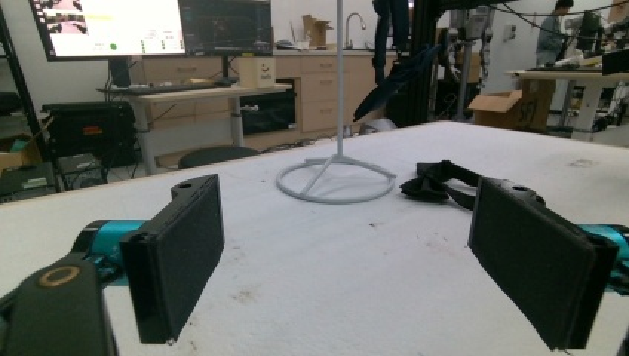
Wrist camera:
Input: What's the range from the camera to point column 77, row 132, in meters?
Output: Around 1.999m.
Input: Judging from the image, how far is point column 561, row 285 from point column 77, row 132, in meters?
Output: Estimated: 2.487m.
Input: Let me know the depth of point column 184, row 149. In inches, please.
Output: It's about 73.9in away.
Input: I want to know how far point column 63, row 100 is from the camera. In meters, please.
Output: It's 2.292m away.
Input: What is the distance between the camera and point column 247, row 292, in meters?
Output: The depth is 0.205m.
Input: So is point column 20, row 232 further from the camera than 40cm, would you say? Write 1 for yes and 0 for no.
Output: 0
